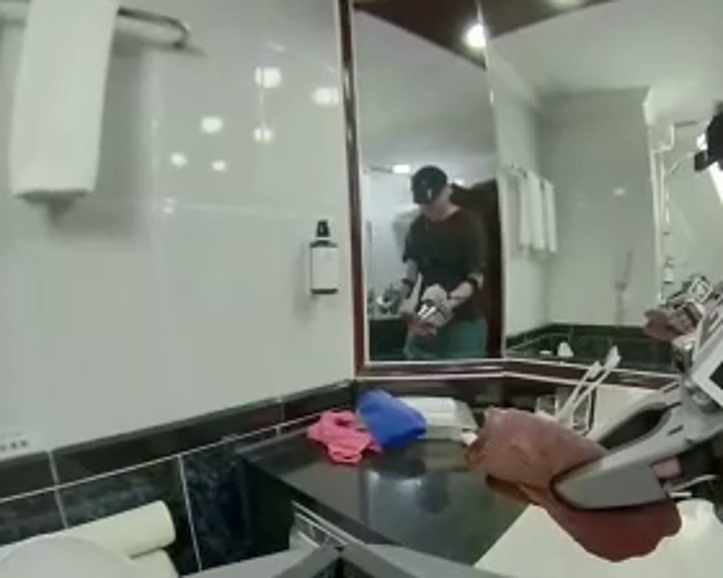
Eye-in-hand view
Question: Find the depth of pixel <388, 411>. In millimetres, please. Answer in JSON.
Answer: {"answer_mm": 769}

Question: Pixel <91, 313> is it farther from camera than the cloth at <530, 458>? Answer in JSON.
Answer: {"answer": true}

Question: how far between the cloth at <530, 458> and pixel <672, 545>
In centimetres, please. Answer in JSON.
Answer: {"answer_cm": 37.1}

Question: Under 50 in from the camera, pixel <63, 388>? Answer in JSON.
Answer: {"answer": true}

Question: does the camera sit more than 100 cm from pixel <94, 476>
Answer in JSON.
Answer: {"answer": false}

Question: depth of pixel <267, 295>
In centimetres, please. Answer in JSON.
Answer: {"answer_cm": 81.1}

